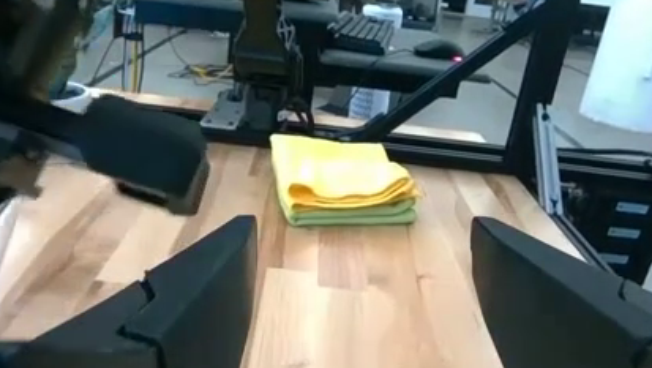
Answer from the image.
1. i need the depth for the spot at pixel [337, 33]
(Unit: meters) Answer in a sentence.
The z-distance from the camera to the spot at pixel [337, 33] is 1.084 meters.
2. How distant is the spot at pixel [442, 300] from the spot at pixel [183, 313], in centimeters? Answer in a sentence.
Going straight from the spot at pixel [183, 313] to the spot at pixel [442, 300] covers 39.4 centimeters.
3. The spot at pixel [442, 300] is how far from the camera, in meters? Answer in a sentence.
In camera coordinates, the spot at pixel [442, 300] has a depth of 0.435 meters.
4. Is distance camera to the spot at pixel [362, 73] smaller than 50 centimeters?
No
